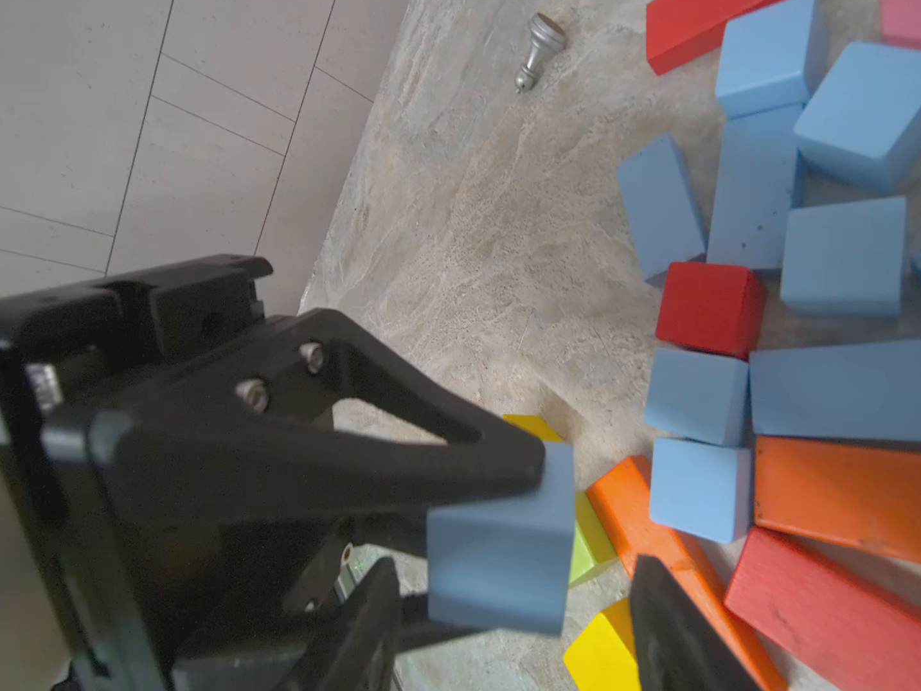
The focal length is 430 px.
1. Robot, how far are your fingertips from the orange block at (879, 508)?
approx. 11.9 cm
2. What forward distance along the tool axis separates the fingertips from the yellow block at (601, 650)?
approx. 3.9 cm
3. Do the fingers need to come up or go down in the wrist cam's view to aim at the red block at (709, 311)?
up
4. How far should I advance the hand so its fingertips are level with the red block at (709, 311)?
approx. 8.9 cm
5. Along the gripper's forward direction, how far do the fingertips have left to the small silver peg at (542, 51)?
approx. 26.6 cm
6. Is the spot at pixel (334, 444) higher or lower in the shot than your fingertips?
higher
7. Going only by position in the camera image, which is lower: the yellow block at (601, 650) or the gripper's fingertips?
the yellow block at (601, 650)
